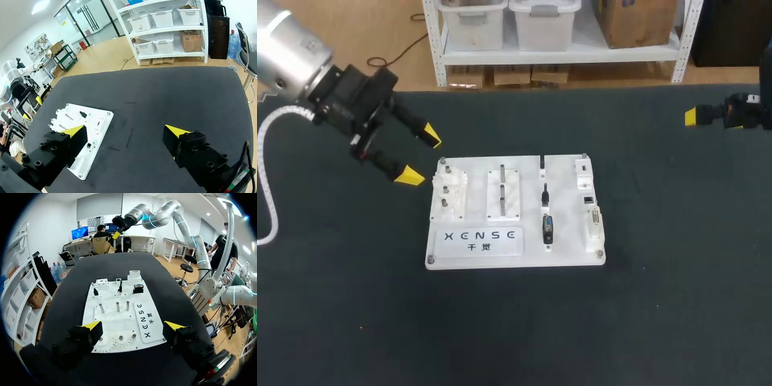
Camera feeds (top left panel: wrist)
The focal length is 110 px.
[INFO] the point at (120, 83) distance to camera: 45 centimetres
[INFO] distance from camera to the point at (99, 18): 256 centimetres
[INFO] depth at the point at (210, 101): 25 centimetres
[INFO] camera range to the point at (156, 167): 21 centimetres
